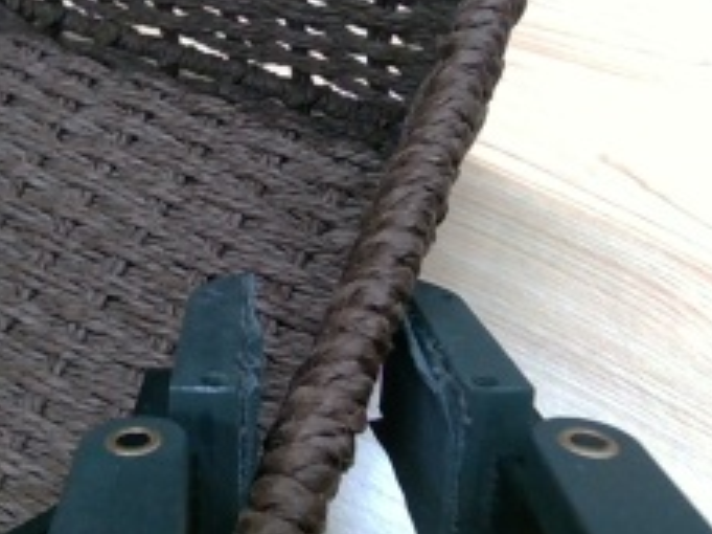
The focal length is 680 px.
Comparing the spot at (591, 249) with the spot at (130, 362), the object at greater depth is the spot at (591, 249).
A straight line from the spot at (130, 362) to the spot at (425, 149) would be 11.5 centimeters long.
In this image, the depth of the spot at (261, 243) is roughly 20.4 centimeters.
